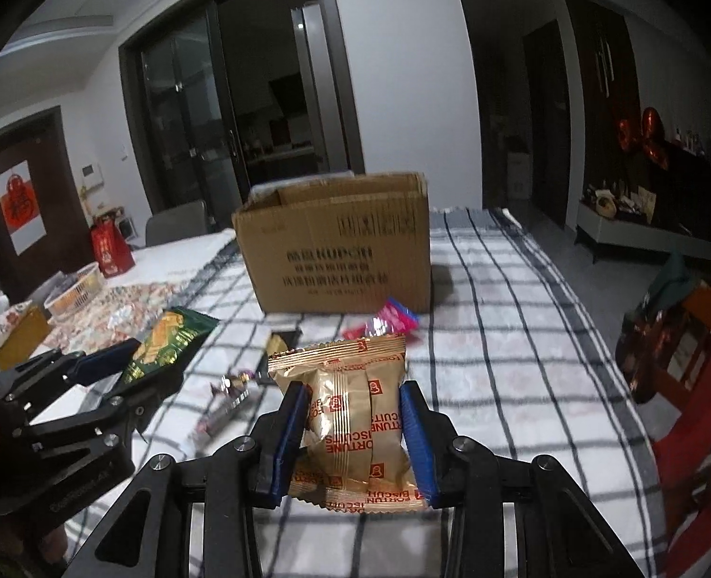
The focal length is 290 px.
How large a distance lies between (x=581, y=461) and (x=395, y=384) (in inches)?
8.29

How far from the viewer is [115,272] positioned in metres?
0.76

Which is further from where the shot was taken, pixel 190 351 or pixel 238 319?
pixel 238 319

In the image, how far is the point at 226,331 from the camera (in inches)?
15.44

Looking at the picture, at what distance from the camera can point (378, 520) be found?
6.44 inches

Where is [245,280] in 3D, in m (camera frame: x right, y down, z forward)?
(-0.207, -0.019, 0.526)

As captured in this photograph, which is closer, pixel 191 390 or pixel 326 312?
pixel 191 390

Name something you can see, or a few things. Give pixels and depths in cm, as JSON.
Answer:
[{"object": "gold biscuit packet", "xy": [357, 420], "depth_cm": 9.5}, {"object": "open cardboard box", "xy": [337, 249], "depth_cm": 32.8}]

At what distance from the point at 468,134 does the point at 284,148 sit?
301.3cm

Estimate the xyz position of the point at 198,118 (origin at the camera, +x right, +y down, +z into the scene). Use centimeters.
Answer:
(-99.3, -111.2, 144.1)

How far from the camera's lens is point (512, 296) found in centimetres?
36.4

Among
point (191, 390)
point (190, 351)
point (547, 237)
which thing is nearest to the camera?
point (190, 351)

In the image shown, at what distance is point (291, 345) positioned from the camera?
33.2 cm

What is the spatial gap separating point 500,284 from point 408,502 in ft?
1.22

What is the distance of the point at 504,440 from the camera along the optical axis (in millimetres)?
200

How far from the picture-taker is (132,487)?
0.153 ft

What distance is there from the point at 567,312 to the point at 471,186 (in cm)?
121.4

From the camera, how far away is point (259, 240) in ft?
1.11
